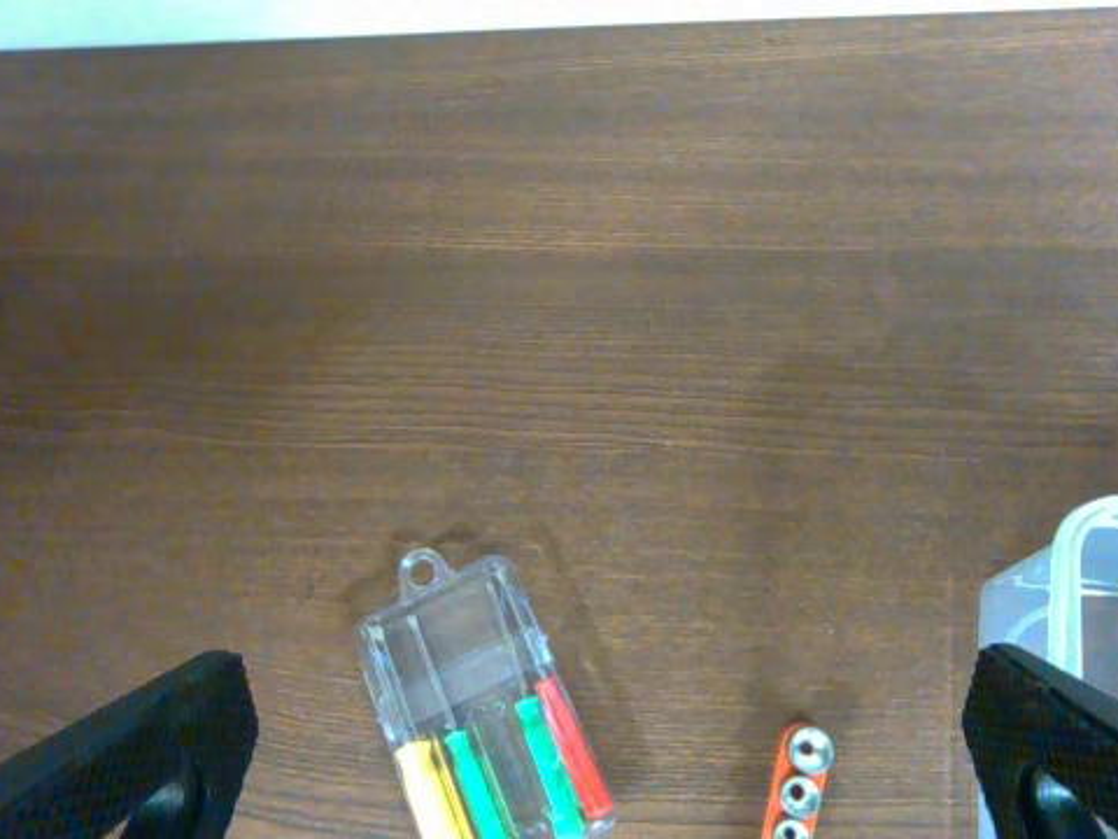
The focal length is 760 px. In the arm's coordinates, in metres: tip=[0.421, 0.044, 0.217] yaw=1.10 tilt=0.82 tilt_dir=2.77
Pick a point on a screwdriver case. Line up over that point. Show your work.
Screwdriver case: pixel (497, 765)
Where the gripper would land: (671, 704)
Gap right in the image ~ -0.068 m
Gap up in the image ~ -0.022 m
Image right, in the arm's axes = (cos(yaw), sin(yaw)) = (cos(1.10), sin(1.10)) = (0.454, 0.891)
Image up, in the arm's axes = (-sin(yaw), cos(yaw)) = (-0.891, 0.454)
Move = gap right * image right + gap up * image up = -0.068 * (0.454, 0.891) + (-0.022) * (-0.891, 0.454) = (-0.011, -0.071) m
Goal = tip + move = (0.421, 0.044) + (-0.011, -0.071) = (0.410, -0.027) m
Length of the move = sqrt((-0.011)**2 + (-0.071)**2) = 0.072 m
Lined up before moving (within 0.02 m)? 0.072 >= 0.02, so no
